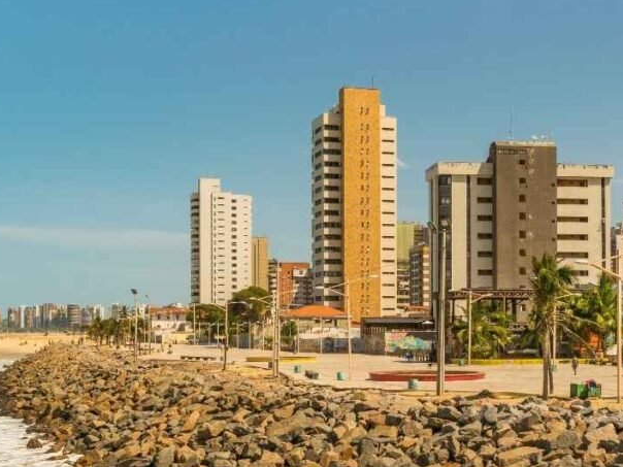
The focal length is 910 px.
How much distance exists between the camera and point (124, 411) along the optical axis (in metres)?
47.5

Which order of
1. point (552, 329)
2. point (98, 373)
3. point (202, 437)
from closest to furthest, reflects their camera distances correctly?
point (202, 437), point (552, 329), point (98, 373)

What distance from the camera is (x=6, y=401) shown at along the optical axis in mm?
64824

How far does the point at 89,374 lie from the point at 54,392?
618 inches

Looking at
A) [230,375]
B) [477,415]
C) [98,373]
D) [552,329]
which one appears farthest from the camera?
[98,373]

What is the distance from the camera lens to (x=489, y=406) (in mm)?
31741

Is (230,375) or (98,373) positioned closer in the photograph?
(230,375)

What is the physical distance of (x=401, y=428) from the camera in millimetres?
31659

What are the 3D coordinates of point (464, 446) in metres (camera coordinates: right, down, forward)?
(4.64, 6.47, 27.24)

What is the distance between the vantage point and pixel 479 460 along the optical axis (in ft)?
81.7

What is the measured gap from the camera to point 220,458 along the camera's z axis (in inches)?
1194

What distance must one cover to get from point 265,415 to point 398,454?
11.3 metres

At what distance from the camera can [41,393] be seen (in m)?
63.8

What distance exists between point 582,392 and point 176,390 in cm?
2403

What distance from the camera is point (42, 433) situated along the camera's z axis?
44953 millimetres

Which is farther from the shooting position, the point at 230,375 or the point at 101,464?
the point at 230,375

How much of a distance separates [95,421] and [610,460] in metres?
26.8

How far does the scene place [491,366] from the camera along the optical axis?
75276 millimetres

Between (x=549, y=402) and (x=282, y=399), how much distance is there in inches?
511

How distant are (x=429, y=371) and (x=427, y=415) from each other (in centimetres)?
3208

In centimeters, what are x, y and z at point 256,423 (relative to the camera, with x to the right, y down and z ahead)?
(-230, 794, 3793)

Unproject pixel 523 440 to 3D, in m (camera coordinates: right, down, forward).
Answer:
(6.21, 6.08, 26.27)
